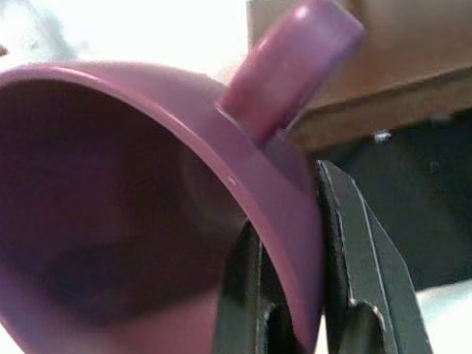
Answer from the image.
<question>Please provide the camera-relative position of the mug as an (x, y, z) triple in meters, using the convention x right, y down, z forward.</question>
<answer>-0.043, 0.014, 0.109</answer>
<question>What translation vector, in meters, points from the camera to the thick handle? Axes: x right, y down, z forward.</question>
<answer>0.002, -0.010, 0.062</answer>
